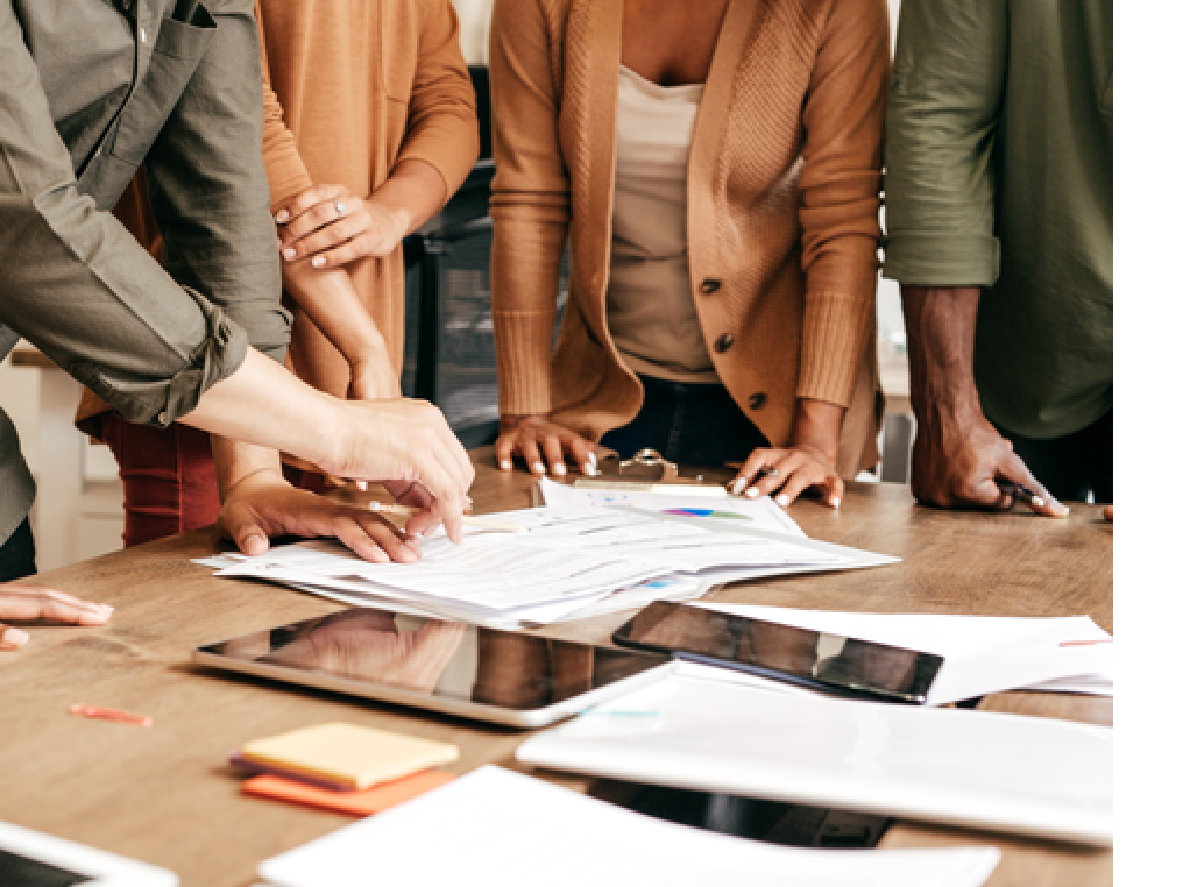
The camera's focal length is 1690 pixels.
**Estimate the distance from the camera to the sweater cuff located at (941, 259). Use a full sentence.**
Along the camera's viewing axis, the sweater cuff located at (941, 259) is 64.2 inches out.

**Which is farther from the spot the photo was taken from, the orange sticky note located at (348, 795) or the silver tablet located at (438, 664)? Use a full sentence.**
Comparing the silver tablet located at (438, 664) and the orange sticky note located at (348, 795), the more distant object is the silver tablet.

**Is the stack of documents located at (555, 564) more in the foreground than the spot at (946, 802)?**
No

**How far is the spot at (138, 1) from where the picture was taken? Use a full sentence.**
In camera coordinates, the spot at (138, 1) has a depth of 46.0 inches.

